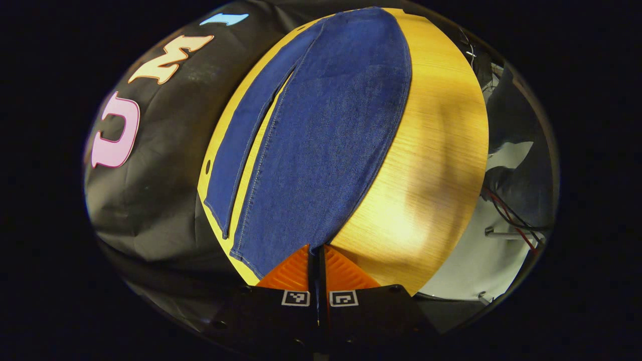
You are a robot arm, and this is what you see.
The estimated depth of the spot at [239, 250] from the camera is 9 inches.
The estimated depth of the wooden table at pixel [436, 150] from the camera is 4 inches.
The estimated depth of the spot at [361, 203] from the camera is 5 inches.
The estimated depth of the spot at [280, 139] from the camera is 9 inches.
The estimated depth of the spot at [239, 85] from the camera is 22 inches.
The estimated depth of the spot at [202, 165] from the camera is 25 inches.
